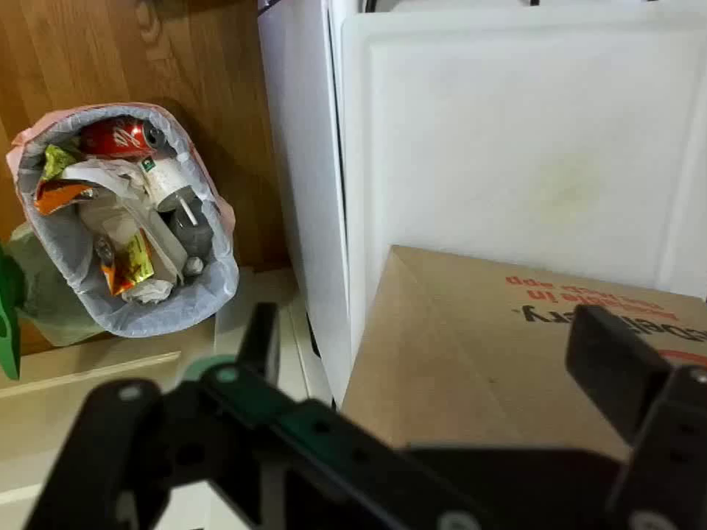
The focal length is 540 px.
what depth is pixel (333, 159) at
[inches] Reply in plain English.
The depth is 15.3 inches.
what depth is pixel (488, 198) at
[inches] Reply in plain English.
About 16.2 inches from the camera.
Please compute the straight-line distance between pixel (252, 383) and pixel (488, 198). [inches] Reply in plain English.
13.1 inches or so.
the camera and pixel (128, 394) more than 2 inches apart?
yep
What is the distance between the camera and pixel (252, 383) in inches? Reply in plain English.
About 4.4 inches.
